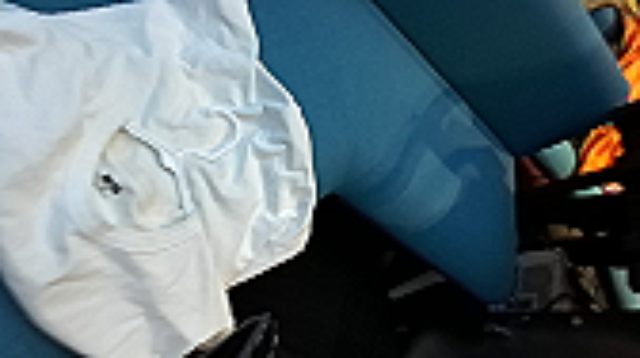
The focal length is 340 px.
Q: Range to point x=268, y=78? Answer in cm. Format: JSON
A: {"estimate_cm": 52.7}
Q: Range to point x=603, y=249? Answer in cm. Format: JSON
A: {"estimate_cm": 95.3}
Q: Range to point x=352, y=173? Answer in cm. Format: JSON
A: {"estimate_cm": 66.7}
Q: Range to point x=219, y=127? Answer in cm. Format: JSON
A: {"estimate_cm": 48.3}
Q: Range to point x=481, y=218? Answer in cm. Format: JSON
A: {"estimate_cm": 89.2}
